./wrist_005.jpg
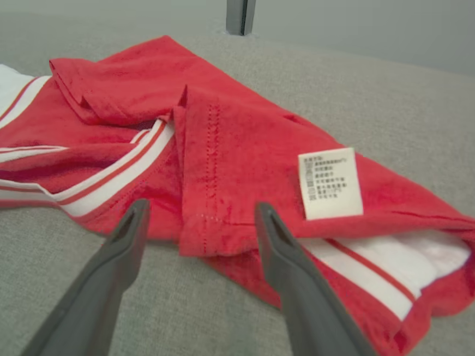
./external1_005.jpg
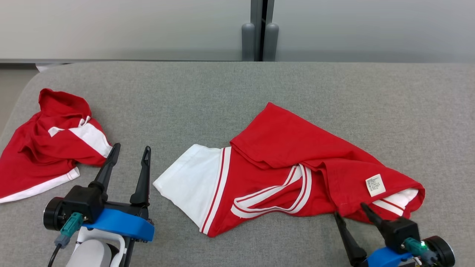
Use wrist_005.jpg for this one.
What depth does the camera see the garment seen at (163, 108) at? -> 0.195 meters
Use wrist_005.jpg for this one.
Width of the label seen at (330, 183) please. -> 0.026 meters
